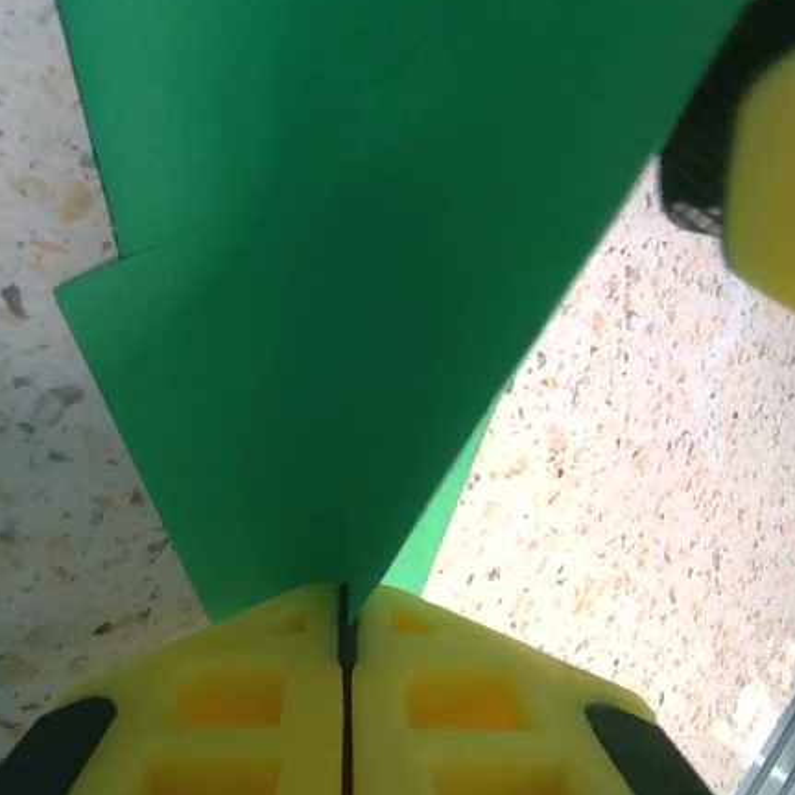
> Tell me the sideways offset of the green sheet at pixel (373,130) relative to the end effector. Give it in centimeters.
0.2 centimetres to the right
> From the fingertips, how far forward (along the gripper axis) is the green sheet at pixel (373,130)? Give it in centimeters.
1.1 centimetres
